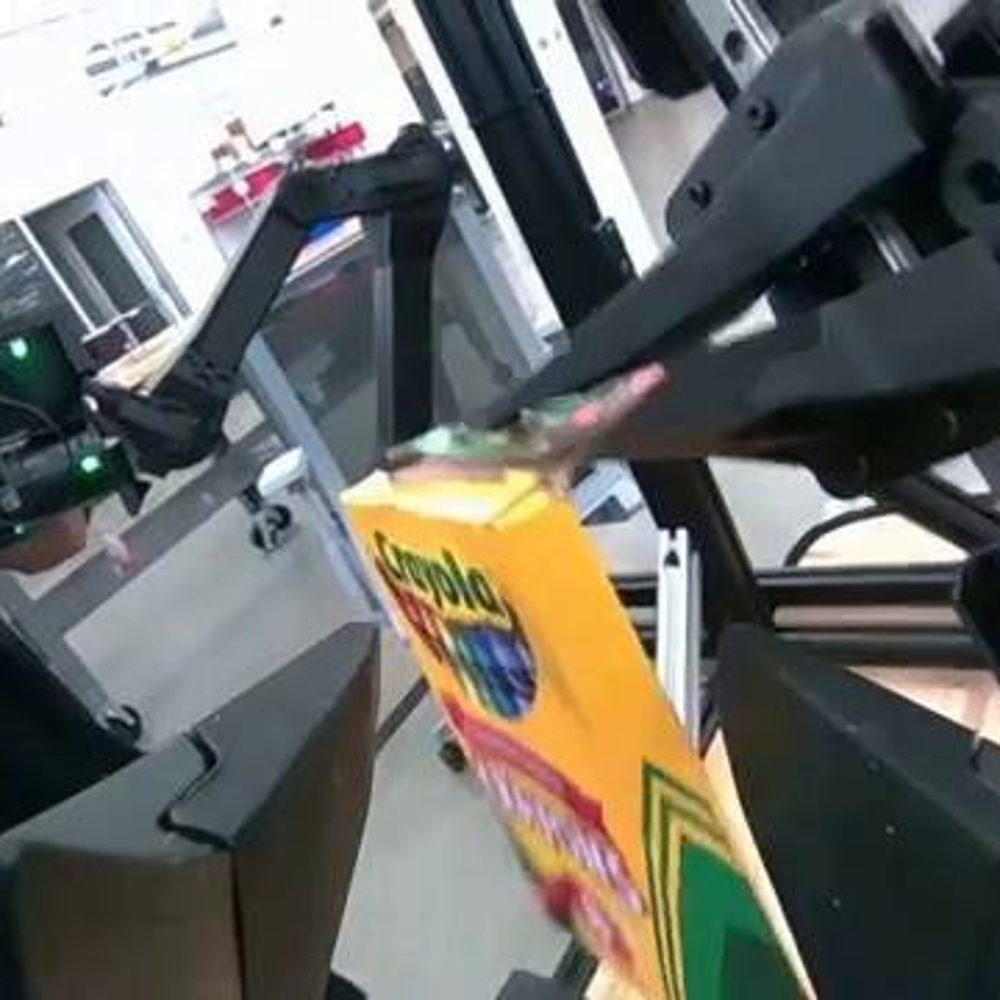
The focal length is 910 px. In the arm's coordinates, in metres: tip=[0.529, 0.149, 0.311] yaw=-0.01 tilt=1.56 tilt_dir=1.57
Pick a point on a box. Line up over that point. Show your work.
Box: at (531, 668)
Going straight down, the gripper lands at: (552, 657)
Error right in the picture ≈ -0.003 m
Error up in the picture ≈ 0.001 m
Picture right, in the arm's axes = (cos(yaw), sin(yaw)) = (cos(-0.01), sin(-0.01)) = (1.000, -0.010)
Picture up, in the arm's axes = (-sin(yaw), cos(yaw)) = (0.010, 1.000)
Move = error right · picture right + error up · picture up = -0.003 · (1.000, -0.010) + 0.001 · (0.010, 1.000) = (-0.003, 0.001) m
New position = tip + move = (0.529, 0.149) + (-0.003, 0.001) = (0.526, 0.150) m
Distance to move = √((-0.003)² + 0.001²) = 0.003 m
Lined up to begin with (within 0.02 m)? 0.003 < 0.02, so yes
